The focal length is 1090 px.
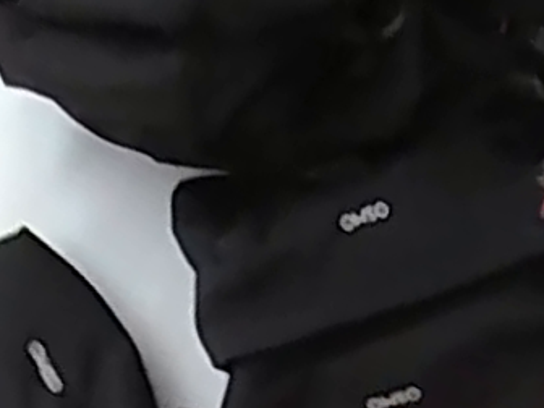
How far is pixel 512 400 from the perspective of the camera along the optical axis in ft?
1.840

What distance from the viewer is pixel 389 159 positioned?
0.568 meters

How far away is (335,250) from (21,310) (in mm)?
174

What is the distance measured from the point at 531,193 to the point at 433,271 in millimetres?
74

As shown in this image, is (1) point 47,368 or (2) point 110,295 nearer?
(1) point 47,368

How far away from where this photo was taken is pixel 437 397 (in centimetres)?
55.2

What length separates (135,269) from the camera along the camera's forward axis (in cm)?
64.2

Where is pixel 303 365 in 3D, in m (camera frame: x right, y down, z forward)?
(0.015, 0.079, 0.544)

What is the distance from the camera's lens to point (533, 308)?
1.809 feet

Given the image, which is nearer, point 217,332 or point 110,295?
point 217,332

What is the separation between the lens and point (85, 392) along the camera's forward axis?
57.1cm

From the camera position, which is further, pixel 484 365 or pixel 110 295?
pixel 110 295

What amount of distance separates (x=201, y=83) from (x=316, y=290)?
121 mm

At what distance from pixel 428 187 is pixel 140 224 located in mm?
180

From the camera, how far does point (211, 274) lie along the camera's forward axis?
20.97 inches

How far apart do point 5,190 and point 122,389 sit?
5.88 inches

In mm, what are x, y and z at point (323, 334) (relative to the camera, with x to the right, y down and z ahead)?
(24, 63, 534)

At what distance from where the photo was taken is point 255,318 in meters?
0.528

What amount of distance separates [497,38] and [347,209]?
128 mm

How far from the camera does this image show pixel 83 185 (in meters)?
0.655

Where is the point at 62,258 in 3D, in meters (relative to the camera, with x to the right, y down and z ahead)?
(-0.121, 0.031, 0.626)
